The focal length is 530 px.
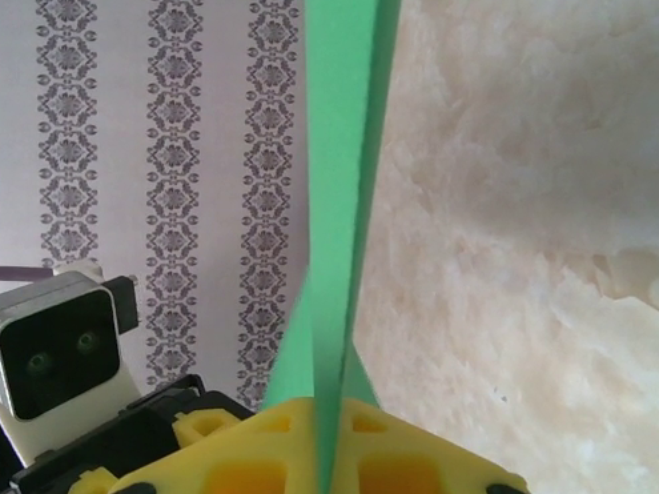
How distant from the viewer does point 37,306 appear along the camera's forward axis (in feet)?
0.60

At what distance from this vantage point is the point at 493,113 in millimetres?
349

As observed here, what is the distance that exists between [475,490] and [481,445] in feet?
1.10

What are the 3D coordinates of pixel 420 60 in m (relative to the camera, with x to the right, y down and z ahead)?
(0.078, -0.162, 0.449)

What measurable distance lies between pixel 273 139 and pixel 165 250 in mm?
221

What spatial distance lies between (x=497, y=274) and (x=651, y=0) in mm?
177

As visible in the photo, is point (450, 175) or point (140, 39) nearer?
point (450, 175)

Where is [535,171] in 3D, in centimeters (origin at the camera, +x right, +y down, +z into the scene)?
(12.2, -4.5, 30.9)

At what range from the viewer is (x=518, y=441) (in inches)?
12.95

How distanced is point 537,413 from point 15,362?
273 mm

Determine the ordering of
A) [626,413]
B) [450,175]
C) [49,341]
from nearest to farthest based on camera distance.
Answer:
1. [49,341]
2. [626,413]
3. [450,175]

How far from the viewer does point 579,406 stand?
28.0 cm

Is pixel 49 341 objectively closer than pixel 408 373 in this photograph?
Yes

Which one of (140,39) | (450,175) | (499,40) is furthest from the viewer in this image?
(140,39)

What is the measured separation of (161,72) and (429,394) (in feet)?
1.75

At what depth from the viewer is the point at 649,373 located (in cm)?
23.9

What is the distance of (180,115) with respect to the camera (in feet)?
2.32

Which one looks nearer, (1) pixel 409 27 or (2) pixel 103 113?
(1) pixel 409 27

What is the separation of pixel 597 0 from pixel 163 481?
29.6 cm

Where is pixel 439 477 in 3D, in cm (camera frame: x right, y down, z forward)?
(1.4, 2.9, 6.7)

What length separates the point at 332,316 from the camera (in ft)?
0.23

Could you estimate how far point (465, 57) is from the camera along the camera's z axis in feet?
1.25

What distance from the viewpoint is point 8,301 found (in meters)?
0.18
